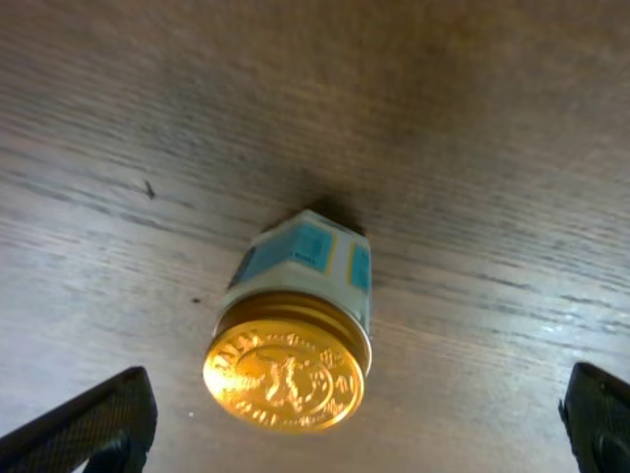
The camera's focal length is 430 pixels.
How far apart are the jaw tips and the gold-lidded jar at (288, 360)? About 1.7 centimeters from the gold-lidded jar at (288, 360).
